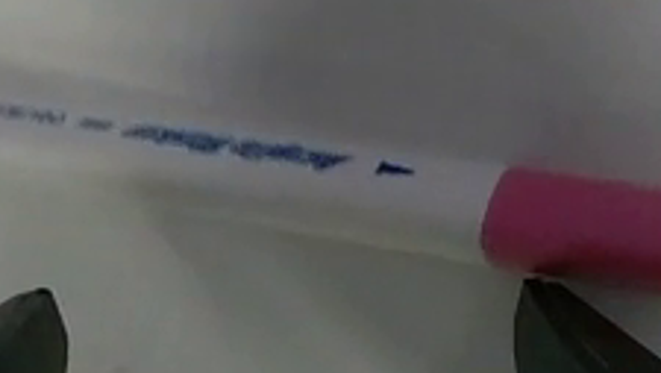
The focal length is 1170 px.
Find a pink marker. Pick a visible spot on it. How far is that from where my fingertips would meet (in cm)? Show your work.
Where the fingertips would meet: at (288, 314), depth ≈ 14.9 cm
Pink marker: at (509, 215), depth ≈ 14.4 cm
Ahead = object depth - fingertip depth = 14.4 - 14.9 = -0.5 cm
Right of the fingertips ≈ 2.8 cm
Down from the fingertips ≈ -1.3 cm
Total distance = √(ahead² + right² + down²) = √((-0.5)² + 2.8² + (-1.3)²) = 3.1 cm
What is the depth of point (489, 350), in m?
0.152
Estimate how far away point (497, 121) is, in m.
0.147
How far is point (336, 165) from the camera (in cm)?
15.6
